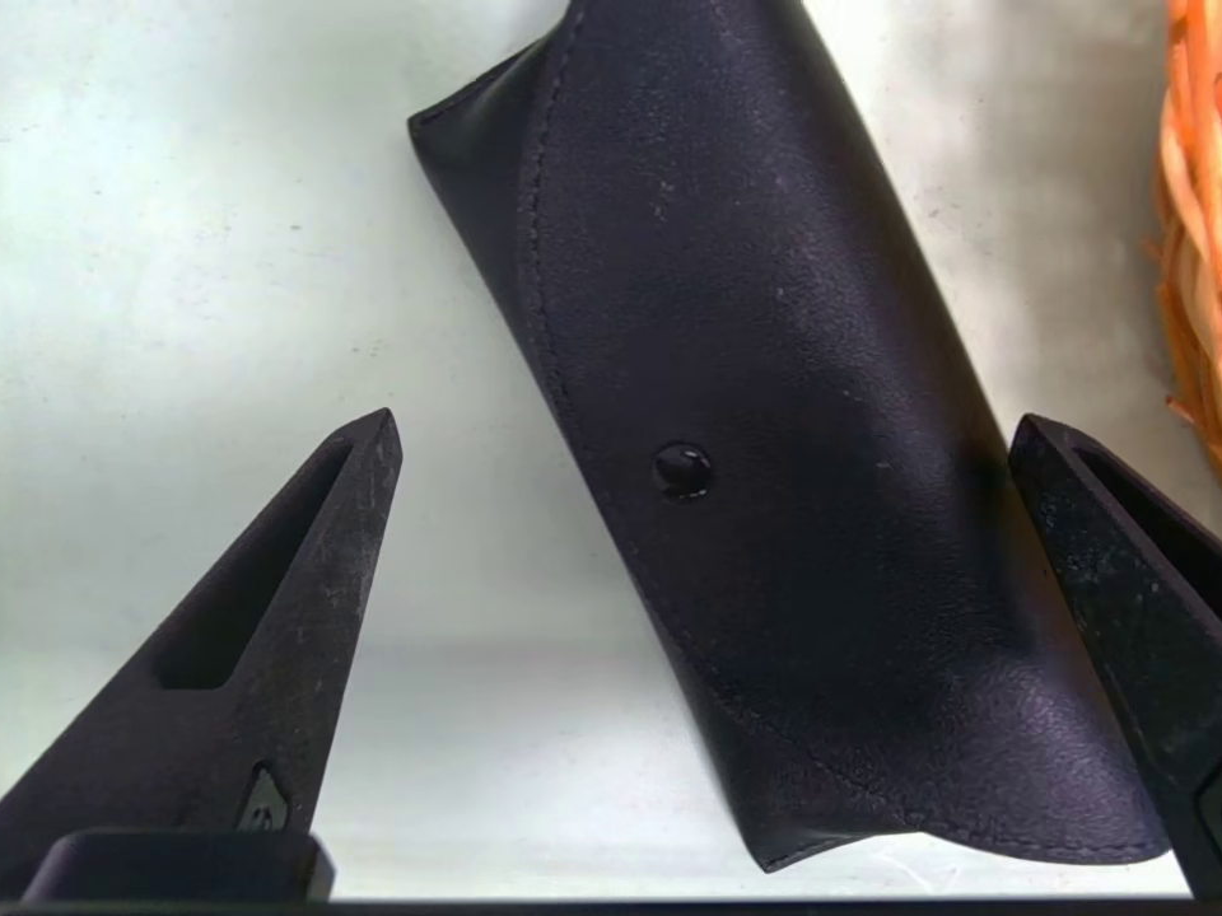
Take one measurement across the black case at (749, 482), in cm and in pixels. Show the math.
True span: about 6.3 cm
Edge pixels: (618, 545), (974, 375)
Span in the image = sqrt((974 - 618)^2 + (545 - 375)^2) = 395 px
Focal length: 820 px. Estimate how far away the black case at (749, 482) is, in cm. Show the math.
Distance = focal length * true span / span in the image = 820 * 6.3 / 395 = 13.1 cm
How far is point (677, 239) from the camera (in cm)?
12.7
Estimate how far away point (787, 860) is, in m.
0.160
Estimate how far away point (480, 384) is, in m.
0.167
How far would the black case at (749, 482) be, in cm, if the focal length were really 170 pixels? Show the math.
Distance = focal length * true span / span in the image = 170 * 6.3 / 395 = 2.7 cm
